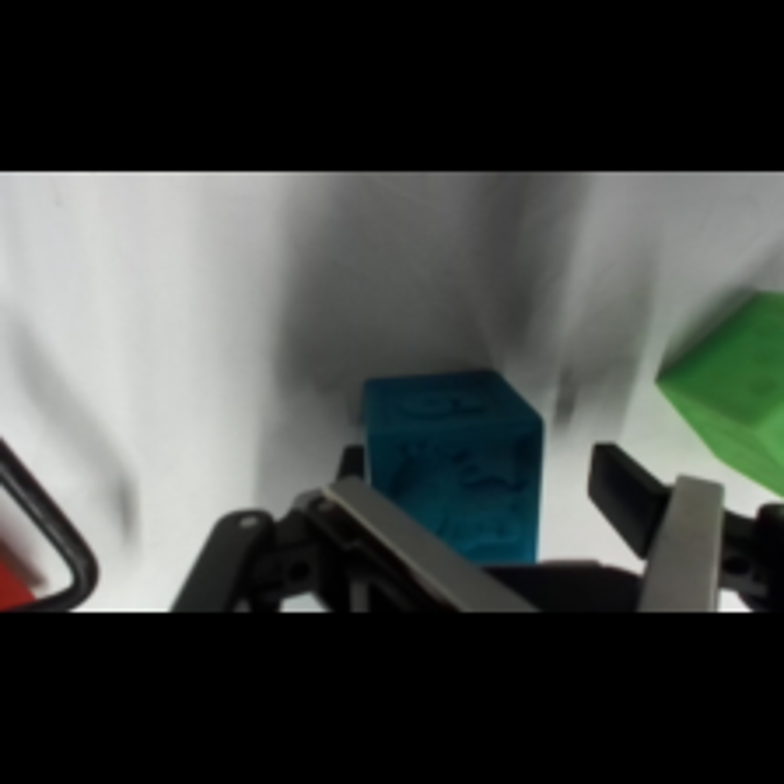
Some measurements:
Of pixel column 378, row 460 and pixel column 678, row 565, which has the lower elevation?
Pixel column 378, row 460.
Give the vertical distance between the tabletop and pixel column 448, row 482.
50 mm.
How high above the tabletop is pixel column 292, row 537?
78 mm.
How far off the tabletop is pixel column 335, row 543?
81 mm.
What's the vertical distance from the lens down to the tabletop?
166 mm.
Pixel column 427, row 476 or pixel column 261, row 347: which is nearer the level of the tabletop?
Pixel column 261, row 347.
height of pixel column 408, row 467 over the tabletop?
49 mm.
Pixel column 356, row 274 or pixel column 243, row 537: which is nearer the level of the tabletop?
Pixel column 356, row 274.
